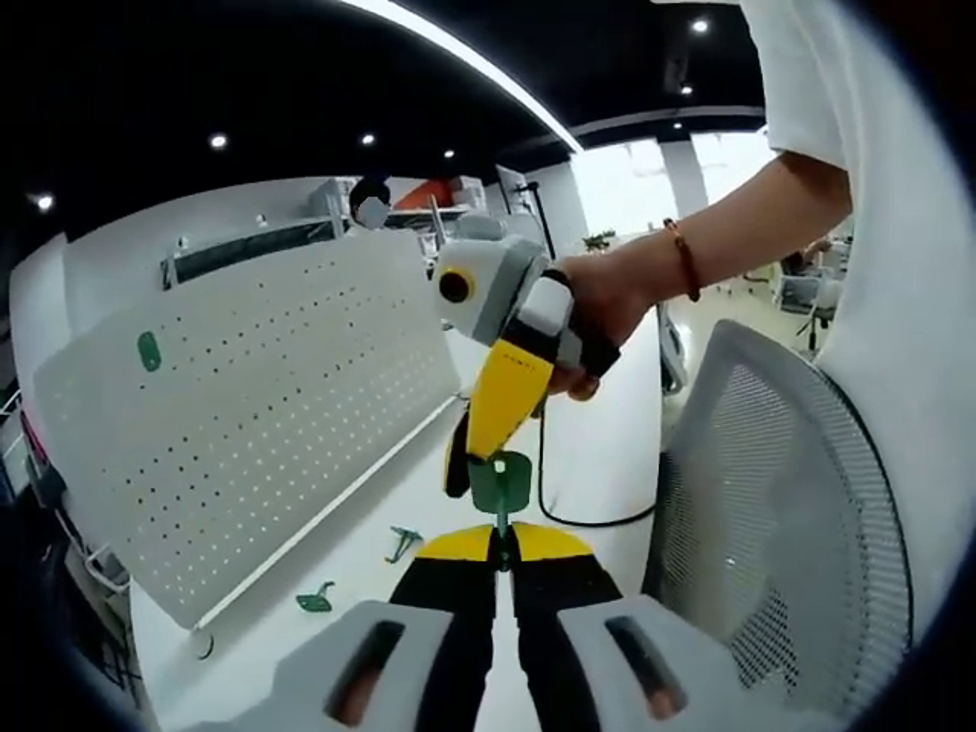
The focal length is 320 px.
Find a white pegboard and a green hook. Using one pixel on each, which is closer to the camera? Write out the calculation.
White pegboard: pixel (260, 412), depth ~ 33.1 cm
Green hook: pixel (500, 482), depth ~ 12.5 cm
Depths: 12.5 < 33.1
Answer: green hook
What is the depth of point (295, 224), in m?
2.048
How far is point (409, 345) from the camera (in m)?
0.585
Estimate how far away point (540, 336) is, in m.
0.142
